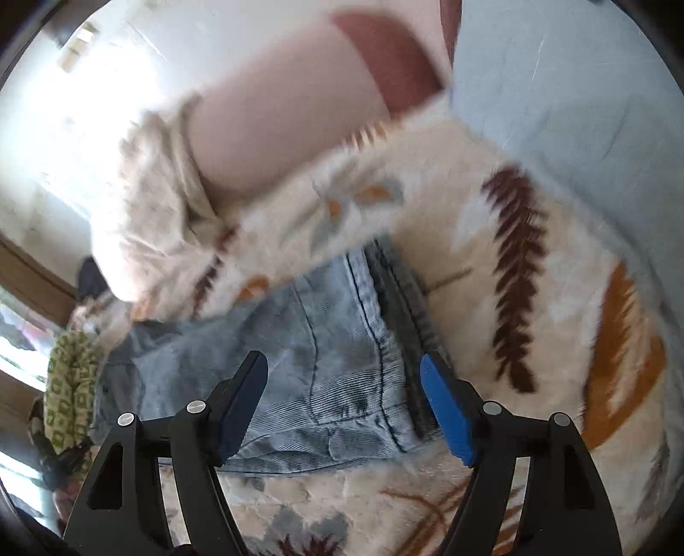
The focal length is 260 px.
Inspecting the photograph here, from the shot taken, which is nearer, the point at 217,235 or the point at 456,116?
the point at 456,116

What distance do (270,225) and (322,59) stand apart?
312 millimetres

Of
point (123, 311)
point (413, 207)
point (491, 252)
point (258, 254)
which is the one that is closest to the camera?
point (491, 252)

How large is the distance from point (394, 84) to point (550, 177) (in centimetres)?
32.4

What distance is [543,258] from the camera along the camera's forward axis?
168 mm

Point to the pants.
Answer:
(299,368)

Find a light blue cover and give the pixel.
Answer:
(568, 85)

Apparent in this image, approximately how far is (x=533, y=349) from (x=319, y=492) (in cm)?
19.3

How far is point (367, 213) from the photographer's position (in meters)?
0.28

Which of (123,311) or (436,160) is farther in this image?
(123,311)

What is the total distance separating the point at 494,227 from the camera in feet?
0.67

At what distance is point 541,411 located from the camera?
12.2 centimetres

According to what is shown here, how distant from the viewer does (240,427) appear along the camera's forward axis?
0.08 m

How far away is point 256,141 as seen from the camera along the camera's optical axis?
0.40 meters

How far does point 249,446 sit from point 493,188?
333 millimetres

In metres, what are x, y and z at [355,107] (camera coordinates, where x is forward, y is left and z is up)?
(0.376, -0.027, 0.305)

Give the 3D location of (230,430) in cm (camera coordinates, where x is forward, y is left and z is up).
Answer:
(7.1, 3.6, -4.7)

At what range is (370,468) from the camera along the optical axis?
156 millimetres

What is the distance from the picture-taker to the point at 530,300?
16.1 cm
